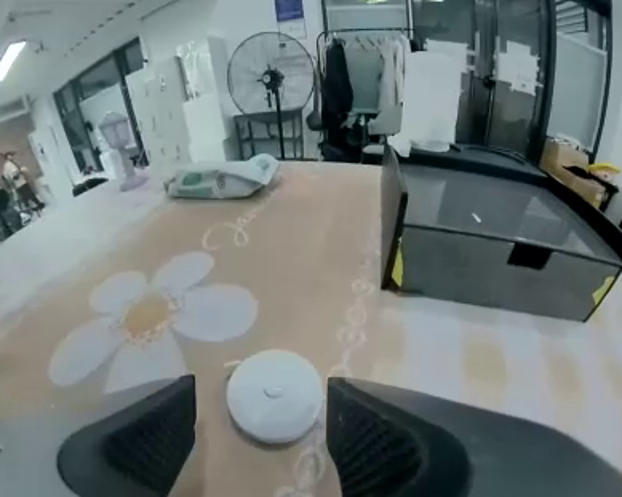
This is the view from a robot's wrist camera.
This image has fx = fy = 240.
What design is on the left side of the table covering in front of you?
It has a large flower with white petals and a yellowish-orange center.
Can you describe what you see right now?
A round white object sits between two dark gripper fingers on a table with a flower-patterned covering, with a soft packet and a dark open box further back and a room with a fan and a clothes rack behind.
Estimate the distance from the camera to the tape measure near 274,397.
Roughly 111 millimeters.
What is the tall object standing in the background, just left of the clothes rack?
A pedestal fan.
